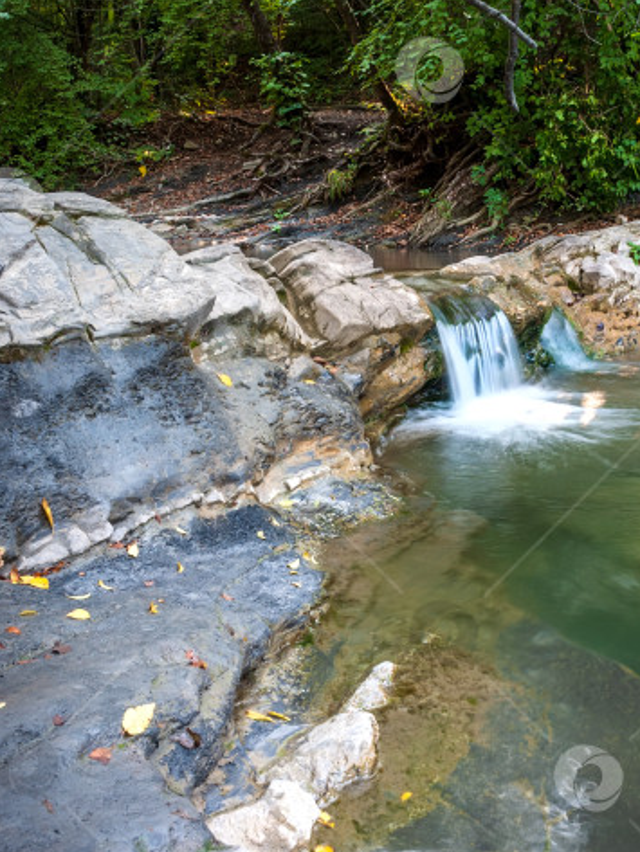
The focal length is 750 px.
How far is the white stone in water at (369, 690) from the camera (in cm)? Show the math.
Opposite edges: (388, 660), (349, 711)
Actual span ≈ 29.1 cm
Span in the image = √((388 - 349)² + (711 - 660)²) = 64 px
Depth = focal length × actual span / span in the image = 750 × 29.1 / 64 = 341.0 cm
